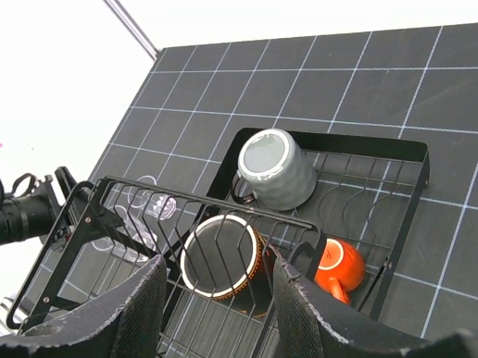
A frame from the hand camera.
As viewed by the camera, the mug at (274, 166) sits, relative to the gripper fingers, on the right.
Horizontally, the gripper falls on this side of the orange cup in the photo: left
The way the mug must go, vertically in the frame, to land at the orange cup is down.
